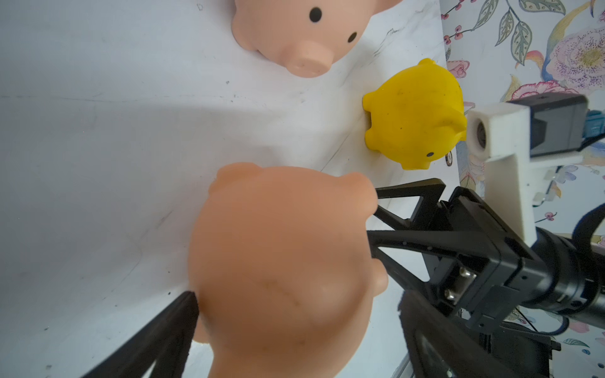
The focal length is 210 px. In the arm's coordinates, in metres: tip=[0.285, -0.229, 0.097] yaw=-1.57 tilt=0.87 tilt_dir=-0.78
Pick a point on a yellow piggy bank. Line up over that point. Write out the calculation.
Yellow piggy bank: pixel (417, 105)
Where the gripper would land: (227, 265)
Offset right in the image ≈ 0.172 m
Offset up in the image ≈ 0.143 m
Image right, in the arm's axes = (cos(yaw), sin(yaw)) = (cos(-1.57), sin(-1.57)) = (0.001, -1.000)
Image up, in the arm's axes = (-sin(yaw), cos(yaw)) = (1.000, 0.001)
Move = offset right × image right + offset up × image up = 0.172 × (0.001, -1.000) + 0.143 × (1.000, 0.001) = (0.143, -0.172) m
Goal = tip + move = (0.285, -0.229) + (0.143, -0.172) = (0.428, -0.401) m
Length of the move = √(0.143² + (-0.172)²) = 0.224 m
Lined up before the move (within 0.02 m)? 0.224 ≥ 0.02, so no
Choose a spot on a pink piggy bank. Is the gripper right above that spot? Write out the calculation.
Pink piggy bank: pixel (303, 33)
Where the gripper would land: (227, 265)
Offset right in the image ≈ 0.017 m
Offset up in the image ≈ 0.144 m
Image right, in the arm's axes = (cos(yaw), sin(yaw)) = (cos(-1.57), sin(-1.57)) = (0.001, -1.000)
Image up, in the arm's axes = (-sin(yaw), cos(yaw)) = (1.000, 0.001)
Move = offset right × image right + offset up × image up = 0.017 × (0.001, -1.000) + 0.144 × (1.000, 0.001) = (0.144, -0.017) m
Goal = tip + move = (0.285, -0.229) + (0.144, -0.017) = (0.429, -0.246) m
Length of the move = √(0.144² + (-0.017)²) = 0.145 m
Lined up (within 0.02 m)? 0.145 ≥ 0.02, so no
